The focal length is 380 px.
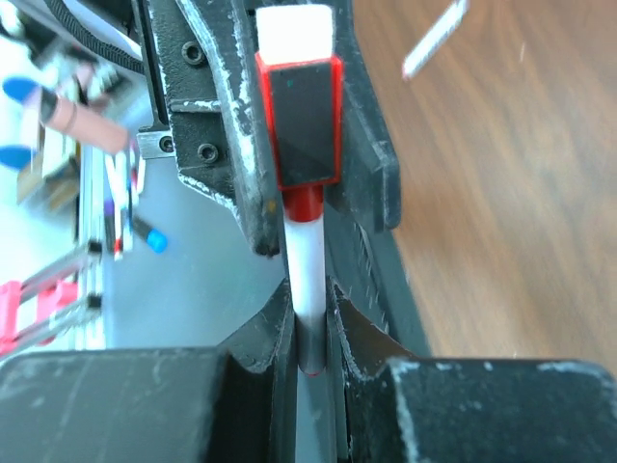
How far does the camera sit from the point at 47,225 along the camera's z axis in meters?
2.054

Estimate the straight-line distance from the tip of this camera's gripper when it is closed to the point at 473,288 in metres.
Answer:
0.271

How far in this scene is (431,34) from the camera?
18.02 inches

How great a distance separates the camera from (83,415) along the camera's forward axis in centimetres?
3.1

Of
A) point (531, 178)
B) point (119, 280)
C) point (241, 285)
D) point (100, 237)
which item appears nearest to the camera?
point (531, 178)

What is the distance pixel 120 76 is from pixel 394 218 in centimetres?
107.3

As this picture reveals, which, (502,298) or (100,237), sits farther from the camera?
(100,237)

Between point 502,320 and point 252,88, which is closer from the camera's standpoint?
point 252,88

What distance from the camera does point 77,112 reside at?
2.208ft

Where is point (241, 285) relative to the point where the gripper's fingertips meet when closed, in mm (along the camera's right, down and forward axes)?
(-100, 48, 368)

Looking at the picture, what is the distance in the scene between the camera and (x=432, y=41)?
45.4cm

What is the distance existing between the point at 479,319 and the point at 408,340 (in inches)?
2.92

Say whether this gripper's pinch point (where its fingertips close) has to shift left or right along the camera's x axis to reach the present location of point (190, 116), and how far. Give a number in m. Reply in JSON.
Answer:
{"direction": "left", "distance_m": 0.039}

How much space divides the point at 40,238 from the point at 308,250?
7.920 ft

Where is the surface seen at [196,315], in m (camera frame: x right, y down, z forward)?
(-0.174, 0.113, 0.548)

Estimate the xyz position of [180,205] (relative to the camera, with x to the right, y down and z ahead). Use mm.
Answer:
(-223, -52, 623)

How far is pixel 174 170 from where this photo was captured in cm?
65.4

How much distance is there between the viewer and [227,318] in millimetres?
517

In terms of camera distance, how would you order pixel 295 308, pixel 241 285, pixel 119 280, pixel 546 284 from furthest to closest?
pixel 119 280 → pixel 241 285 → pixel 546 284 → pixel 295 308

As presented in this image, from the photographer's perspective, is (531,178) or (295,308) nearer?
(295,308)

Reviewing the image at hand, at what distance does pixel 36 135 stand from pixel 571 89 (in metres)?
2.451

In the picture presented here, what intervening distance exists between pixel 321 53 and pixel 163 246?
60.6 cm

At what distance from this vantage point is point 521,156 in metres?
0.374

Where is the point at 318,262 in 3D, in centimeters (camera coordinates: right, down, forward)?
(0.1, 0.6, 9.4)

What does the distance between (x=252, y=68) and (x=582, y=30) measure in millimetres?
439

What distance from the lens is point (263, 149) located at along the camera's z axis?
65 mm

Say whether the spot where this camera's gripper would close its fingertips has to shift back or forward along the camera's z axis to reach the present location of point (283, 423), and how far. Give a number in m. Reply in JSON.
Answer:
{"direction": "back", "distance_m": 0.068}
